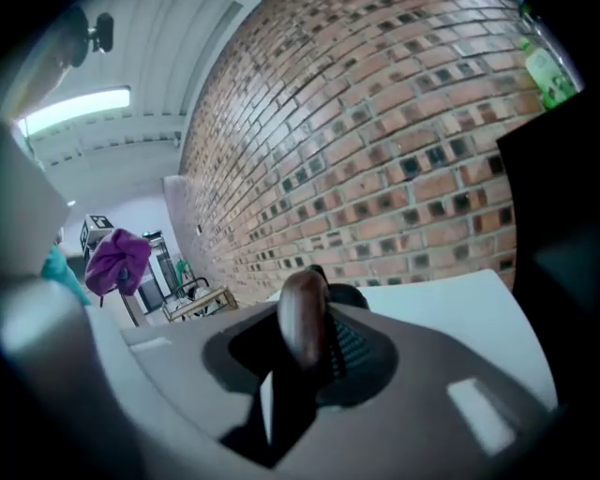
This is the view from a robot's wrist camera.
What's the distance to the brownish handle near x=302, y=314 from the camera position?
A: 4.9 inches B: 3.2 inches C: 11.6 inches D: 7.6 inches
B
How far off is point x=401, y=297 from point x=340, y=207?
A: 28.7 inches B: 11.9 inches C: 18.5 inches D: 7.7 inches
B
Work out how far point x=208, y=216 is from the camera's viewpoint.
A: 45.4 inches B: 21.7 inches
A
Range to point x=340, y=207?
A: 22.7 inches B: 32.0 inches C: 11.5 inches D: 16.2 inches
D
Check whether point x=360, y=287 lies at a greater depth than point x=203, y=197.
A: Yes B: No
B
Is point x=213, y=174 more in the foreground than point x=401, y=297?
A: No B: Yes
A
